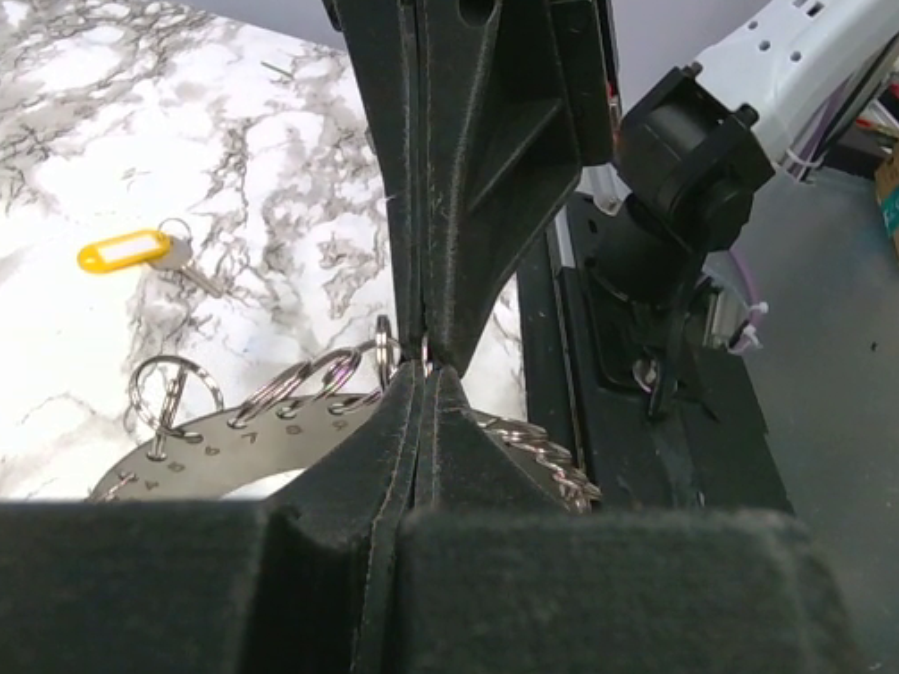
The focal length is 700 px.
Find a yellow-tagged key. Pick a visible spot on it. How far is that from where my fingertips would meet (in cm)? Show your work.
Where the fingertips would meet: pixel (430, 381), depth ≈ 14.9 cm
Yellow-tagged key: pixel (120, 252), depth ≈ 38.2 cm
Forward = object depth − fingertip depth = 38.2 − 14.9 = 23.3 cm
Right of the fingertips ≈ -18.0 cm
Down from the fingertips ≈ -4.1 cm
Distance = √(forward² + right² + down²) = √(23.3² + (-18.0)² + (-4.1)²) = 29.7 cm
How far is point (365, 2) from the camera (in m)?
0.158
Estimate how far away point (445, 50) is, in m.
0.152
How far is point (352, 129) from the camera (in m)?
0.549
